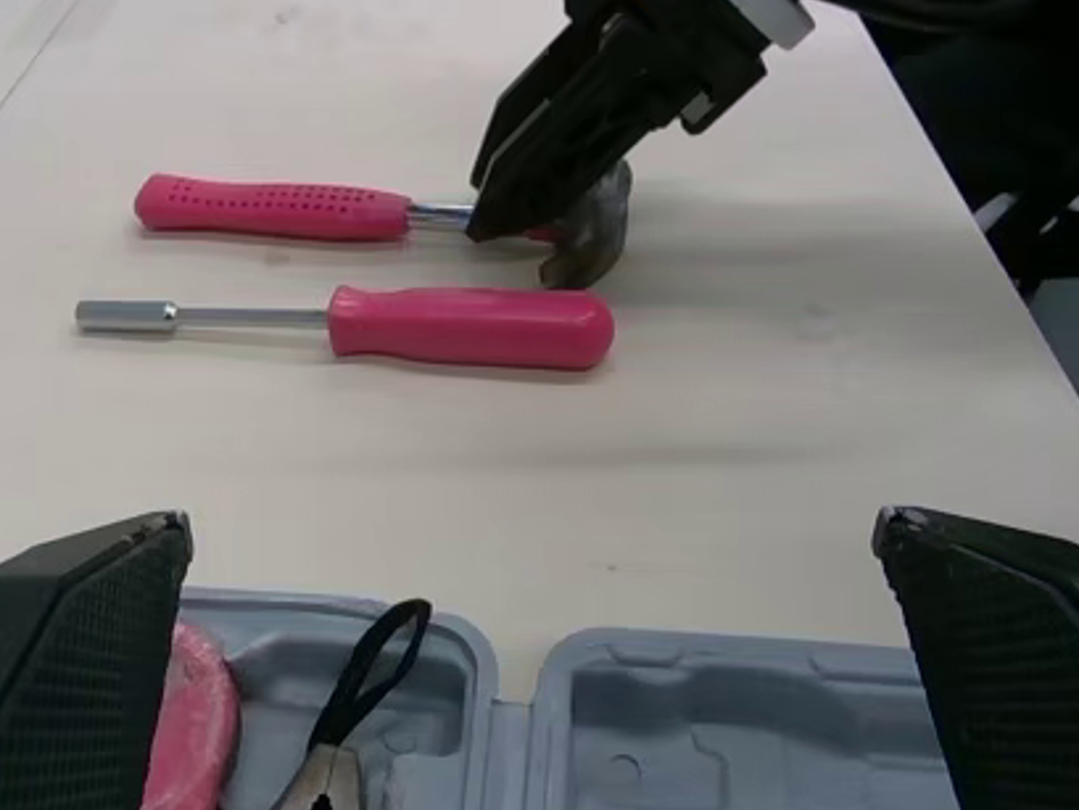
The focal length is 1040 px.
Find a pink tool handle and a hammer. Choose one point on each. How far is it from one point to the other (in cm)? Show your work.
Pink tool handle: at (439, 325), depth ≈ 30.4 cm
Hammer: at (175, 204), depth ≈ 36.3 cm
Gap in the image plane ≈ 10.7 cm
Depth gap = 36.3 - 30.4 = 5.9 cm
Distance = √(gap in the image plane² + depth gap²) = √(10.7² + 5.9²) = 12.2 cm
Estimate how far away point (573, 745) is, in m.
0.21
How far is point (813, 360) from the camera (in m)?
0.30
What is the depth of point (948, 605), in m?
0.09
